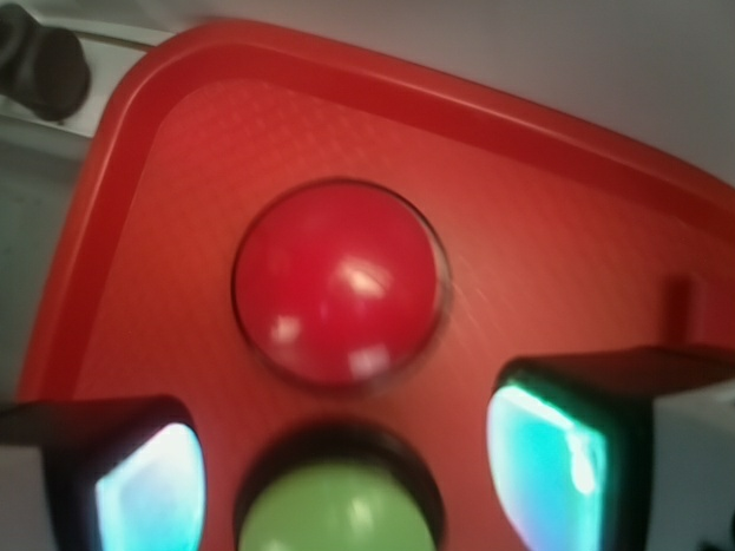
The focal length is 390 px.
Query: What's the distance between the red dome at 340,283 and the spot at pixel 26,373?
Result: 14.5 centimetres
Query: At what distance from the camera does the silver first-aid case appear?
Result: not in frame
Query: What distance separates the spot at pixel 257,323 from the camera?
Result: 13.9 centimetres
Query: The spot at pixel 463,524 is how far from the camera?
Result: 16.7 centimetres
